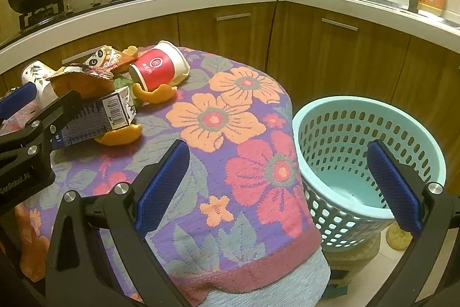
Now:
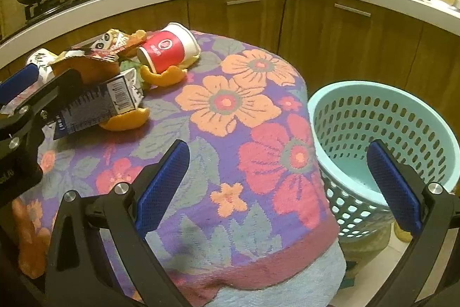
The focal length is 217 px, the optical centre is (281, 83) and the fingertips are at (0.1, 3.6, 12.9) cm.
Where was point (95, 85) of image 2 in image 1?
[92, 101]
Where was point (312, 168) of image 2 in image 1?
[295, 182]
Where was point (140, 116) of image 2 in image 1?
[133, 132]
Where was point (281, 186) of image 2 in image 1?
[265, 199]
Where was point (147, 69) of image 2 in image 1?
[139, 87]
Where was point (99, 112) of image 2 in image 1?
[95, 127]
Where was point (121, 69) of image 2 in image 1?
[115, 86]
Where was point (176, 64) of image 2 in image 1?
[166, 82]
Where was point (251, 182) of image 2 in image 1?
[237, 195]
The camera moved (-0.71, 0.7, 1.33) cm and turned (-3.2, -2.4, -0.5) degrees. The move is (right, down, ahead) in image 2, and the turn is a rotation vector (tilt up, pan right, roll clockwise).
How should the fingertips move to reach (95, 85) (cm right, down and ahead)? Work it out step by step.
In image 1: (92, 101)
Lens distortion: too large to triangulate
Estimated depth ~ 15.6 cm
Right of the camera ~ -18.3 cm
Down from the camera ~ 0.2 cm
From the fingertips = (right, down, depth) - fingertips = (-18.3, 0.2, 15.6) - (0.1, 3.6, 12.9) = (-18.4, -3.4, 2.7) cm
Between the fingers? no
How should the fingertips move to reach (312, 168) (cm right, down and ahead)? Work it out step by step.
In image 1: (295, 182)
Lens distortion: small
Without the rotation = (295, 182) rotated by (3.2, 2.4, 0.5) degrees = (303, 168)
Disparity in x = 303 - 312 = -9 px, too small to triangulate
Estimated depth ~ 17.8 cm
Right of the camera ~ 2.8 cm
Down from the camera ~ 7.4 cm
From the fingertips = (right, down, depth) - fingertips = (2.8, 7.4, 17.8) - (0.1, 3.6, 12.9) = (2.7, 3.8, 4.9) cm
Between the fingers? no
